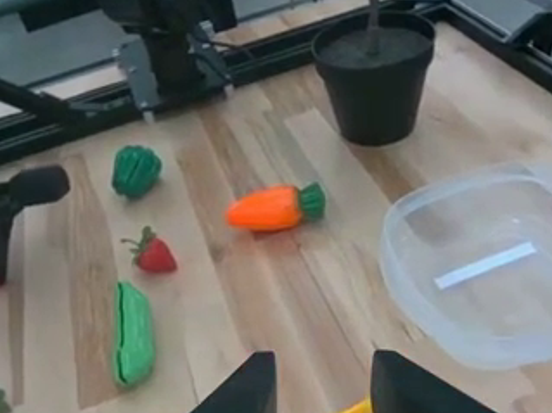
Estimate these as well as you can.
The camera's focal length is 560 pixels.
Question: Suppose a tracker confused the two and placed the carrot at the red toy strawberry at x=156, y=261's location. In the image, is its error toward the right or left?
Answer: Left

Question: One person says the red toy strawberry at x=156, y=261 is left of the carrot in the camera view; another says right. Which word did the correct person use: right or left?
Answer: Left

